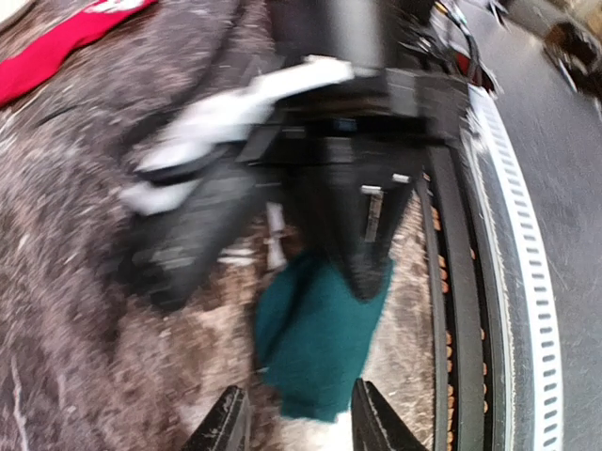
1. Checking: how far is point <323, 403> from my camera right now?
12.5cm.
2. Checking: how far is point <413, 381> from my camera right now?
16.0cm.
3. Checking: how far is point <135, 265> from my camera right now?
7.3cm.
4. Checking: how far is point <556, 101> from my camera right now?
35.0cm.
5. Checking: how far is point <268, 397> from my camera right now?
14.5cm.
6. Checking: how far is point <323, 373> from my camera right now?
12.9cm.
